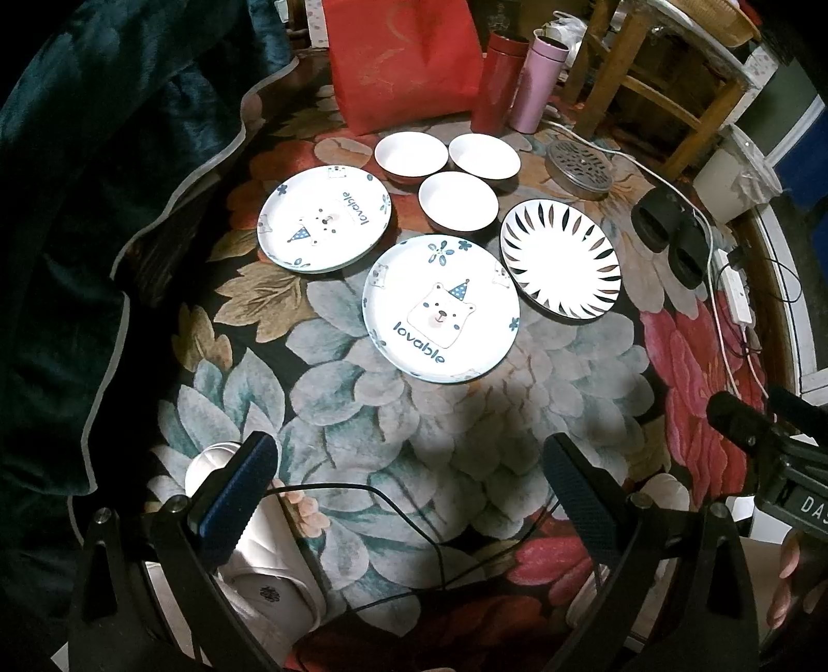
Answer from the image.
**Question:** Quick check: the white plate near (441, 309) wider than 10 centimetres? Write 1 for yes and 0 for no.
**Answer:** 1

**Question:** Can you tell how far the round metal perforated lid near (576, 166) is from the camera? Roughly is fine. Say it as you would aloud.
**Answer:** Forty-five centimetres

